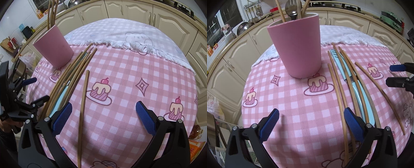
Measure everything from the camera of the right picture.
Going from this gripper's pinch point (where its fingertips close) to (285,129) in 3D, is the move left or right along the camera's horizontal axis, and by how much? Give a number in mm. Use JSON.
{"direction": "left", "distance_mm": 42}

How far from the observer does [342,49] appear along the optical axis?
0.196 metres

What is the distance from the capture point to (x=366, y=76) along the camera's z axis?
144mm

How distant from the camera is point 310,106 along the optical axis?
0.418 feet

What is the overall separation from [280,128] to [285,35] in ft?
0.450

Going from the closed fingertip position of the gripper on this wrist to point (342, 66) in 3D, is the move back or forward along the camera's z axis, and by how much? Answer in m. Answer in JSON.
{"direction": "forward", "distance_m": 0.024}

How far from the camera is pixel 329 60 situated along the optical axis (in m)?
0.177

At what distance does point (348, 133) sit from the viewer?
0.097 m

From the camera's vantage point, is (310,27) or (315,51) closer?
(310,27)

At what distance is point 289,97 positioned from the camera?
0.139 meters

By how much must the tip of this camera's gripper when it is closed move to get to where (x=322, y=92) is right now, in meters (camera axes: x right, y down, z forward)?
(0.020, -0.024, 0.007)

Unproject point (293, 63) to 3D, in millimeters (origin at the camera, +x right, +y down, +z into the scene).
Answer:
(-29, -37, 125)

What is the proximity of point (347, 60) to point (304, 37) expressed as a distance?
11.6 cm

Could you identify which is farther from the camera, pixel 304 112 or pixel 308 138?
pixel 304 112

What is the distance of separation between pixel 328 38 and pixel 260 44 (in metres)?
1.047

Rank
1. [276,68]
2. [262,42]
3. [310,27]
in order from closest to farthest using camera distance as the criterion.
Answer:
[310,27]
[276,68]
[262,42]

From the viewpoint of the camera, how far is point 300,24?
7.0 centimetres

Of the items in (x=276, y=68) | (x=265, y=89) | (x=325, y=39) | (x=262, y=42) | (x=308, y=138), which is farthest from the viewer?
(x=262, y=42)

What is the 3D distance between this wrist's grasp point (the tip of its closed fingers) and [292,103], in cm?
3.2

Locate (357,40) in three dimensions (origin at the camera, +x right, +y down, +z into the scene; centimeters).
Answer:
(15.9, -16.1, 20.7)

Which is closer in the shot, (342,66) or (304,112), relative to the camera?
(304,112)

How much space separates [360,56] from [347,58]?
5.4 cm

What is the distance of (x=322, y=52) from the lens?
7.61 inches

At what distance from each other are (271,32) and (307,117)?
136 mm

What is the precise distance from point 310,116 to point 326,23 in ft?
2.838

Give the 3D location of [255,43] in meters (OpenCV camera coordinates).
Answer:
(-0.735, -0.565, 0.739)

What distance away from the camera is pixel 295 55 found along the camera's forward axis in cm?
10.9
